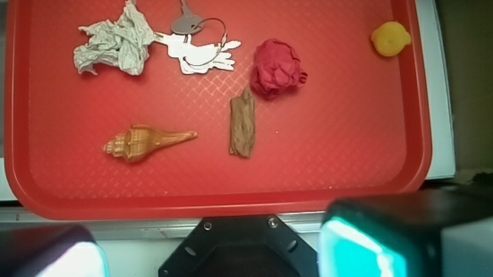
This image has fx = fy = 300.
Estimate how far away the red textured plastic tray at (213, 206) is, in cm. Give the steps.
Actual span ≈ 39.1 cm
Opposite edges: (5, 71), (422, 64)
Span in pixels = √((422 - 5)² + (71 - 64)²) = 417 px
Distance from the camera = focal length · actual span / span in pixels = 300 · 39.1 / 417 = 28.1 cm
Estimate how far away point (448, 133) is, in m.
0.290
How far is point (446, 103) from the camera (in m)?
0.292
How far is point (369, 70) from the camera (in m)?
0.280
